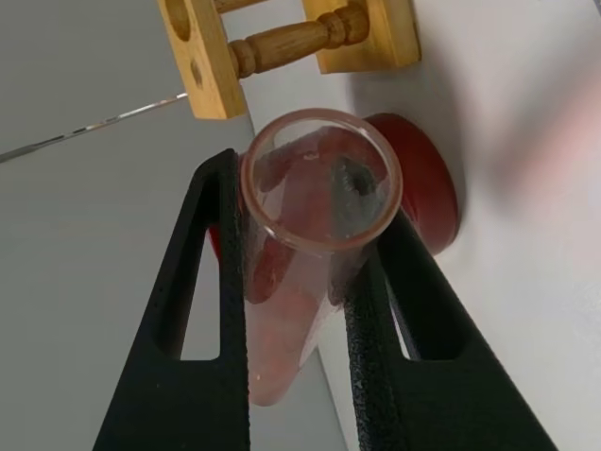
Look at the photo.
How far off is point (104, 105) from whoever took this picture? Roughly is fine. Spell it out.
sixteen inches
Point (529, 70) — depth? Roughly is fine. Spell it out.
eight inches
How far off is point (43, 326) from whoever took this picture? Roughly is fine. Spell it out.
seventeen inches
How long would a straight line from point (519, 93) to point (104, 105) be? Roughly is fine. Spell it out.
eleven inches
In terms of distance to the camera, which is greater: point (519, 93) or point (102, 112)?
point (102, 112)
the depth at point (145, 230)? Roughly is fine. Spell it out.
seventeen inches
What's the distance from my viewpoint to point (122, 324)? Roughly is fine. Spell it out.
eighteen inches
